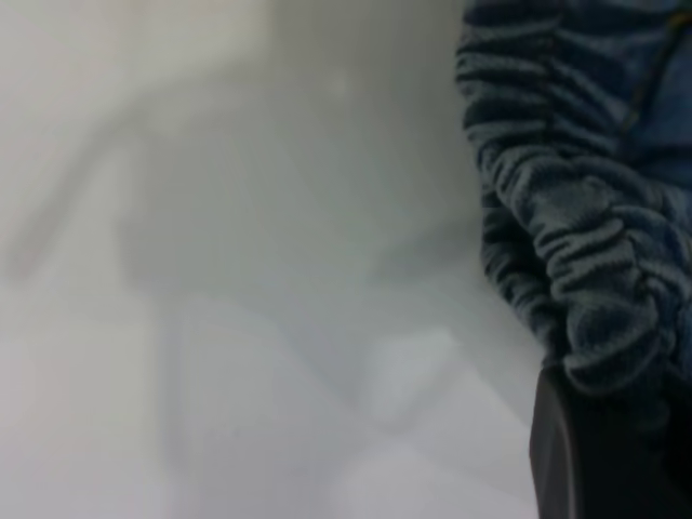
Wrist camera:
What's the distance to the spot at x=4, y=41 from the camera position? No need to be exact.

24 cm

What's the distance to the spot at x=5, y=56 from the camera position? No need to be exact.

24 cm

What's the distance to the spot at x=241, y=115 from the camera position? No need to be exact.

25 cm

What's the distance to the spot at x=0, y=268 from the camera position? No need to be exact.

26 cm

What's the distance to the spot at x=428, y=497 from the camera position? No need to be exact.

30 cm

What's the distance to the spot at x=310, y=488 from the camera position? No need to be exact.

30 cm

